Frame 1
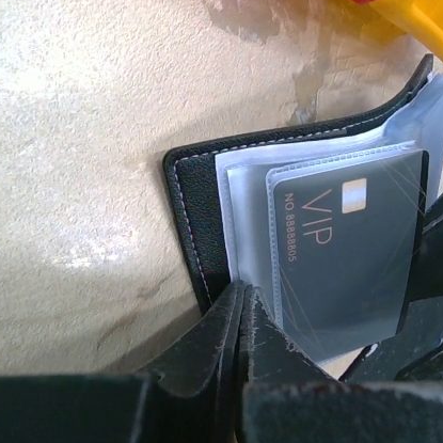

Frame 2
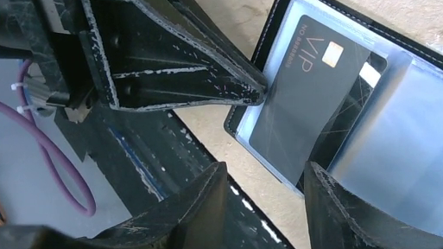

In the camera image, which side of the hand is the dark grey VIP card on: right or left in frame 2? right
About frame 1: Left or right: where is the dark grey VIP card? right
